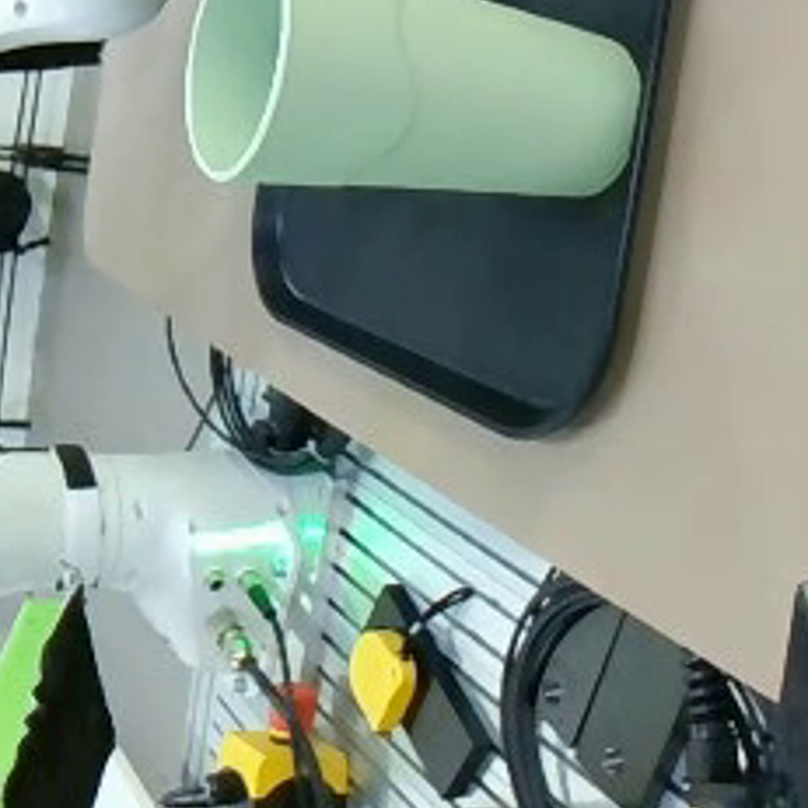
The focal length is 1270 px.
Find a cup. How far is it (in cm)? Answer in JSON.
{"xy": [341, 71], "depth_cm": 40.5}
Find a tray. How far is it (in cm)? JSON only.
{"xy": [480, 299], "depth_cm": 56.9}
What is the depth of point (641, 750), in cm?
64.6
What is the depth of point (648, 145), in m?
0.471
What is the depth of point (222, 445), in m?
1.068
